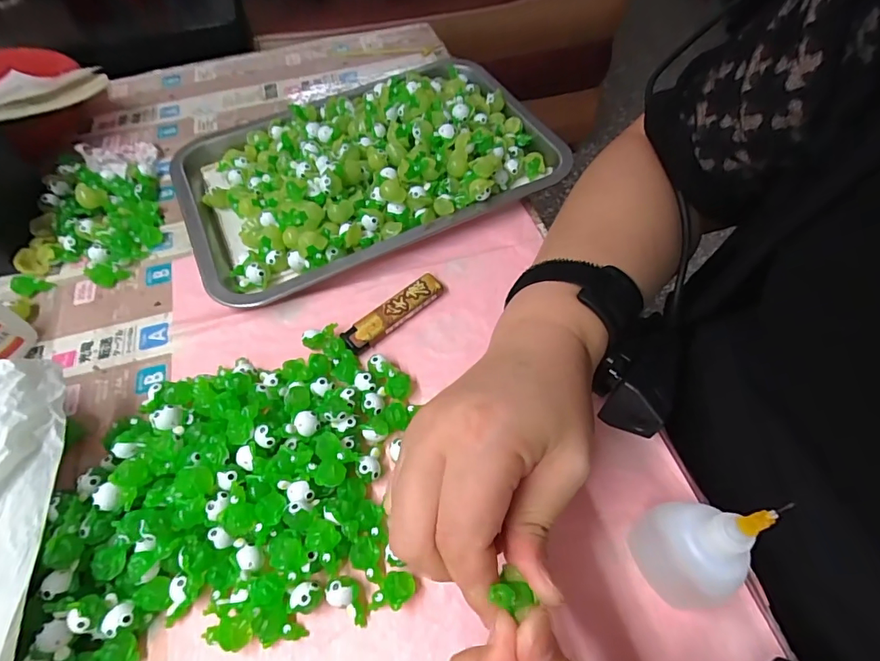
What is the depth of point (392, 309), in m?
0.325
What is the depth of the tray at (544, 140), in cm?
39.2
